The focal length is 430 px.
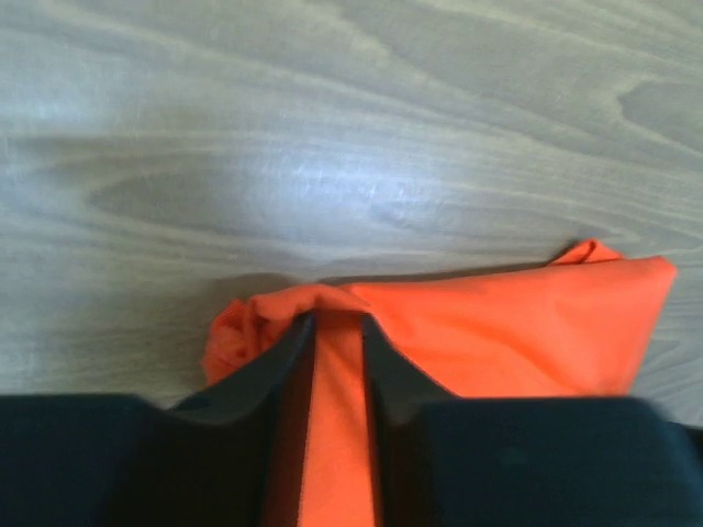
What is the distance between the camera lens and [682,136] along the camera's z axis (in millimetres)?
256

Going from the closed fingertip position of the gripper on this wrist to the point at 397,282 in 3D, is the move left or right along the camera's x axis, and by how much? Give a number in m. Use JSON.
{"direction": "right", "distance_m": 0.024}

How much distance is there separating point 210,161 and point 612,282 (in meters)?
0.190

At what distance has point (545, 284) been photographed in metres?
0.193

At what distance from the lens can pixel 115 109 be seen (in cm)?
12.5

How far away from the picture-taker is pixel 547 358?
19.9cm

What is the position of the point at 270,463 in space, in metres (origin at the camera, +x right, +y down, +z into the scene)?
(-0.013, 0.030, 0.065)

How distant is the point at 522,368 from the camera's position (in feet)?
0.655

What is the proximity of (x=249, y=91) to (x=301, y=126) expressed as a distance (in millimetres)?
20

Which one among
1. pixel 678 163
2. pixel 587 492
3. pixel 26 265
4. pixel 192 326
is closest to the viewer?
pixel 587 492

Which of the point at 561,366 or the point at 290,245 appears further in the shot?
the point at 561,366

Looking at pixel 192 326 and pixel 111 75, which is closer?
pixel 111 75

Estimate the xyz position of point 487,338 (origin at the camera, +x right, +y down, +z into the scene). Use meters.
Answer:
(0.057, 0.030, 0.186)

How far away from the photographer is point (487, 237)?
0.200m

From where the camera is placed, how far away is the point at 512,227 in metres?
0.206

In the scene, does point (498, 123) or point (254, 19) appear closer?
point (254, 19)

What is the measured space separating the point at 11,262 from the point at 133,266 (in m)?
0.031

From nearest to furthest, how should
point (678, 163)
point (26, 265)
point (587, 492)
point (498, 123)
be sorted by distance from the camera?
point (587, 492) < point (26, 265) < point (498, 123) < point (678, 163)

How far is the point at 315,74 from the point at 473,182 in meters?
0.084

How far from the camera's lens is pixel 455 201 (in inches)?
7.38

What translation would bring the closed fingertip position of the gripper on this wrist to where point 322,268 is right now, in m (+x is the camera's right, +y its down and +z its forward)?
(-0.006, -0.019, 0.016)

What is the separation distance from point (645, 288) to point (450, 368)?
11.5 cm

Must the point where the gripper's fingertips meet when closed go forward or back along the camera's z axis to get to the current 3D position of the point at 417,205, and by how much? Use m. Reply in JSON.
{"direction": "forward", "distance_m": 0.030}

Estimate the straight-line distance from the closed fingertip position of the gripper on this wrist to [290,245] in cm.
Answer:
3.3

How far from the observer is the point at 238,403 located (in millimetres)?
74

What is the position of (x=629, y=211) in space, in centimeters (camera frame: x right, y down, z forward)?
(16.0, -3.3, 24.7)

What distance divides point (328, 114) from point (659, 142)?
20.9 cm
